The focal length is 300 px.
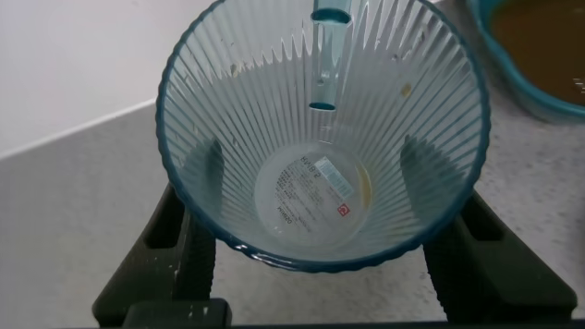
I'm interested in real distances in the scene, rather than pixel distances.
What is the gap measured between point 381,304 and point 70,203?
1.712 feet

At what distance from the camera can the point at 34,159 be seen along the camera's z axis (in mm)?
603

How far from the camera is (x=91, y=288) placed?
41.9 centimetres

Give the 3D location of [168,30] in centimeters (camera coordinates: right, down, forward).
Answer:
(-16.3, -17.7, 38.7)

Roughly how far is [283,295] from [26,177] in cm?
61.2

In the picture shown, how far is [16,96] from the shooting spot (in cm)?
48.6

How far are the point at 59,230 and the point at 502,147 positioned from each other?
0.637 m

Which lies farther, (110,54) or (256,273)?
(110,54)

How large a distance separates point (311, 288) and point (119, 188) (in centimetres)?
34.9

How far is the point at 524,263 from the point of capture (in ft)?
0.235

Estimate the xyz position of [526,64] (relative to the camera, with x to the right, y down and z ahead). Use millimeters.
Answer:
(223, -96, 286)

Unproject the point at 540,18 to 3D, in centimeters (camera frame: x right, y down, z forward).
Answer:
(24.3, -14.4, 29.4)

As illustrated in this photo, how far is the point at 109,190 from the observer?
474 mm

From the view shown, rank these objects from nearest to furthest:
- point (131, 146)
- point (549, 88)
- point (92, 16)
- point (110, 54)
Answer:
point (549, 88) < point (92, 16) < point (110, 54) < point (131, 146)

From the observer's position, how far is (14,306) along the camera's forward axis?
0.471 metres

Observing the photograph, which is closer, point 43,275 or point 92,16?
point 92,16

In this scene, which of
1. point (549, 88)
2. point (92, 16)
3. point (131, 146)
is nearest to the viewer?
point (549, 88)

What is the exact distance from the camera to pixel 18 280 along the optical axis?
19.26 inches

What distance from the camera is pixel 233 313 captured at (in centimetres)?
32.3

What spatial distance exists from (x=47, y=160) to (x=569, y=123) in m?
0.792

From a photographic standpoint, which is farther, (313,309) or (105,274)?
(105,274)

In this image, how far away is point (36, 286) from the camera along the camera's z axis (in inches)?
18.34

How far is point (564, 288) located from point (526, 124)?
0.267m
